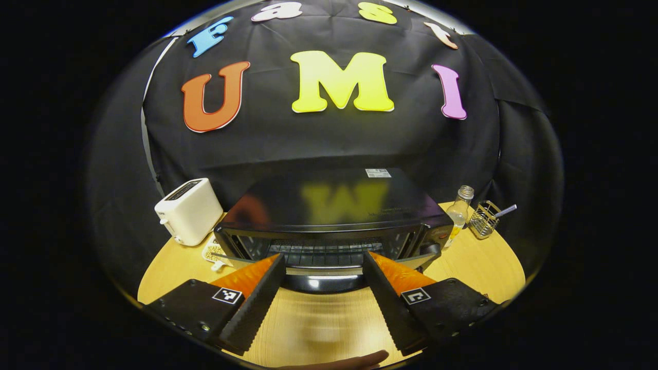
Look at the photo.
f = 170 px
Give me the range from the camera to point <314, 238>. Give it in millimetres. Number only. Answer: 170
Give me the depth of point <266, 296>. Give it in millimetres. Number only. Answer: 84
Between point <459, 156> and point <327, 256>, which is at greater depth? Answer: point <459, 156>
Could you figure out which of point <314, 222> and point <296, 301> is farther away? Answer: point <296, 301>
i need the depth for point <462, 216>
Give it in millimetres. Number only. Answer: 250
